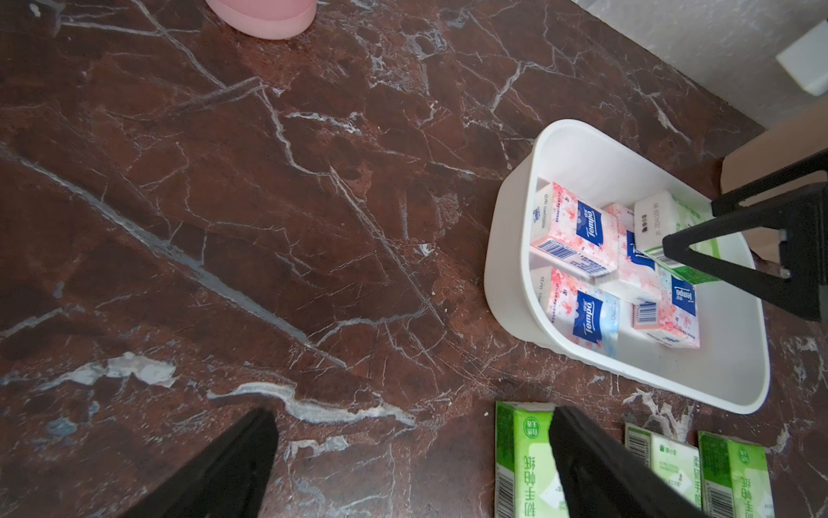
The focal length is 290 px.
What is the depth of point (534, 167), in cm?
19.5
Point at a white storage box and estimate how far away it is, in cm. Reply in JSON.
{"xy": [720, 374], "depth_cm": 24.4}
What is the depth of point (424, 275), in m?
0.223
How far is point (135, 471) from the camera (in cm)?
14.7
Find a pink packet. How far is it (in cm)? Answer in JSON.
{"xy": [573, 229], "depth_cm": 23.9}
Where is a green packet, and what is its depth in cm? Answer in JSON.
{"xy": [734, 465], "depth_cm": 25.3}
